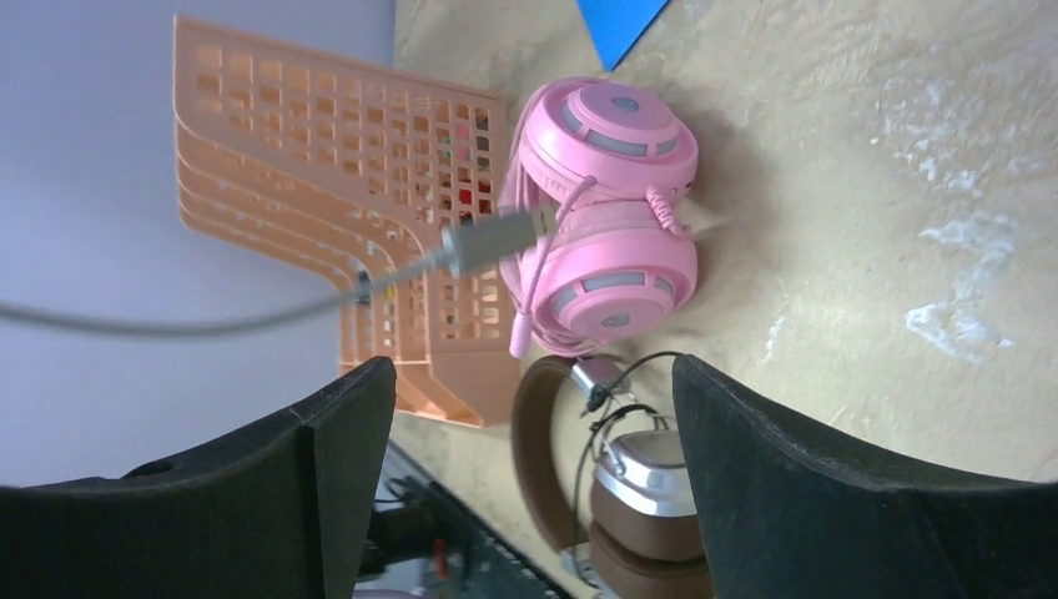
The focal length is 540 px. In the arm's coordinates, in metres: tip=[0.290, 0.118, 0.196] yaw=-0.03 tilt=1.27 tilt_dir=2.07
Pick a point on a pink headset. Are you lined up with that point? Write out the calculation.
Pink headset: pixel (604, 149)
Going straight down, the gripper lands at: (876, 356)
Offset right in the image ≈ -0.089 m
Offset up in the image ≈ 0.108 m
Image right, in the arm's axes = (cos(yaw), sin(yaw)) = (cos(-0.03), sin(-0.03)) = (1.000, -0.030)
Image up, in the arm's axes = (-sin(yaw), cos(yaw)) = (0.030, 1.000)
Move = offset right × image right + offset up × image up = -0.089 × (1.000, -0.030) + 0.108 × (0.030, 1.000) = (-0.086, 0.111) m
Target = tip + move = (0.290, 0.118) + (-0.086, 0.111) = (0.204, 0.229) m
Distance to move = √((-0.086)² + 0.111²) = 0.140 m
Lined up (within 0.02 m)? 0.140 ≥ 0.02, so no
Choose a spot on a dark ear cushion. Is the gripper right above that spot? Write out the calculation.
Dark ear cushion: pixel (626, 574)
Going straight down, the gripper lands at: (876, 356)
Offset right in the image ≈ -0.094 m
Offset up in the image ≈ -0.114 m
Image right, in the arm's axes = (cos(yaw), sin(yaw)) = (cos(-0.03), sin(-0.03)) = (1.000, -0.030)
Image up, in the arm's axes = (-sin(yaw), cos(yaw)) = (0.030, 1.000)
Move = offset right × image right + offset up × image up = -0.094 × (1.000, -0.030) + (-0.114) × (0.030, 1.000) = (-0.097, -0.111) m
Target = tip + move = (0.290, 0.118) + (-0.097, -0.111) = (0.193, 0.007) m
Distance to move = √((-0.097)² + (-0.111)²) = 0.147 m
Lined up (within 0.02 m)? 0.147 ≥ 0.02, so no
